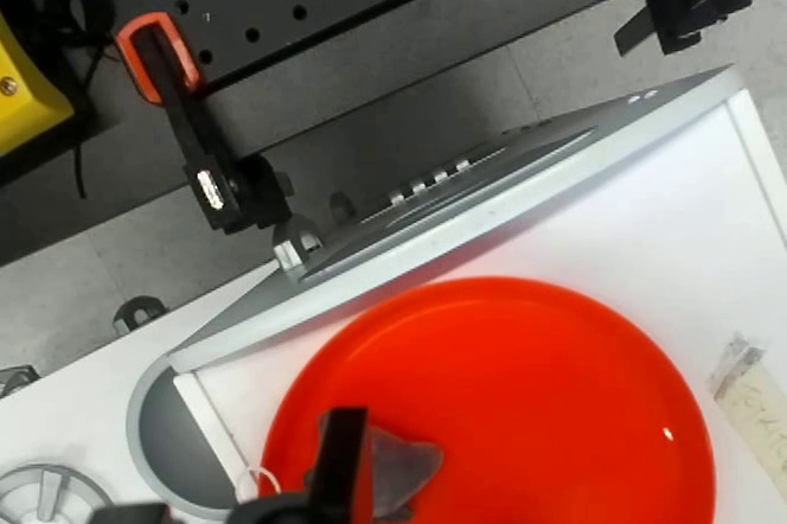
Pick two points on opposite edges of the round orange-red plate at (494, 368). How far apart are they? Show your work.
True span ≈ 17.2 cm
Edge pixels: (299, 376), (713, 489)
Span in the image = √((713 - 299)² + (489 - 376)²) = 429 px
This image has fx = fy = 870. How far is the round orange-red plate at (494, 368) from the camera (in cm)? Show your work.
Depth = focal length · true span / span in the image = 870 · 17.2 / 429 = 34.9 cm
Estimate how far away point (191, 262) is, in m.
1.171
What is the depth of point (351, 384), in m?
0.353
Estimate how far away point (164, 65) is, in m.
0.407
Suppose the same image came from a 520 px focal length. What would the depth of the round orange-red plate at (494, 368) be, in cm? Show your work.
Depth = focal length · true span / span in the image = 520 · 17.2 / 429 = 20.8 cm
